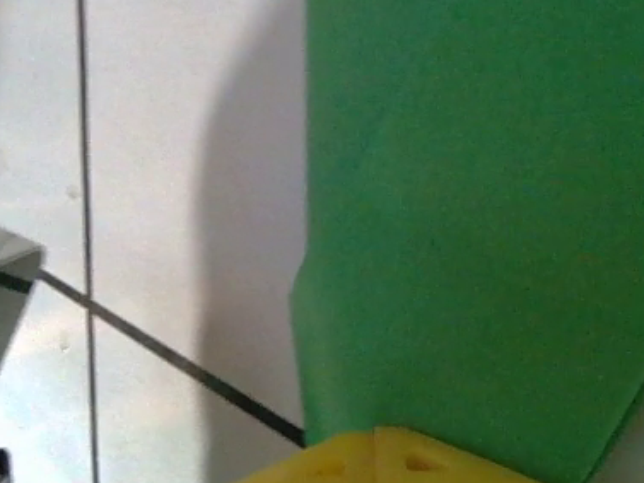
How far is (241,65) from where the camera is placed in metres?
0.12

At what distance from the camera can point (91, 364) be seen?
0.19 metres

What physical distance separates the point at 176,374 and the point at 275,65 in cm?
7.8

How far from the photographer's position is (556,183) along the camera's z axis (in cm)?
6.7

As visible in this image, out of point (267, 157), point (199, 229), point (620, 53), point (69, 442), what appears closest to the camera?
point (620, 53)

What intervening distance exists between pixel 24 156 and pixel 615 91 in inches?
7.38

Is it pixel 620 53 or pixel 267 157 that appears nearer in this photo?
pixel 620 53

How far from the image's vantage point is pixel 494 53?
0.07 metres

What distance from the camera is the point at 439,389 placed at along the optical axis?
8.1 centimetres

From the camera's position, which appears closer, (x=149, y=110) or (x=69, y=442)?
(x=149, y=110)

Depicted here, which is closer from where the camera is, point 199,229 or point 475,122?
point 475,122

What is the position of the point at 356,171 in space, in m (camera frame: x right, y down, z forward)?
(0.004, -0.009, 0.085)

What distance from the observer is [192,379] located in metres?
0.15

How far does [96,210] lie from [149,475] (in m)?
0.07

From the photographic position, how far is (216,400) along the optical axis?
0.485ft

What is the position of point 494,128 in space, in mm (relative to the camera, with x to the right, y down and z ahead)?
(18, -12, 70)

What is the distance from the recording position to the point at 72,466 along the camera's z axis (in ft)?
0.70

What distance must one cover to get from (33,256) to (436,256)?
0.08 meters

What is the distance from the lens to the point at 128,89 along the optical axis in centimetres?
15.6

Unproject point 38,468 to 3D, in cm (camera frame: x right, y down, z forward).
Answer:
(-9.7, 7.8, 23.9)

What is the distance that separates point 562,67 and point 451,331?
3.2 centimetres

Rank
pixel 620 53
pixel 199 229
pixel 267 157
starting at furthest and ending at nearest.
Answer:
pixel 199 229
pixel 267 157
pixel 620 53

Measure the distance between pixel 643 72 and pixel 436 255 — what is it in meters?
0.03
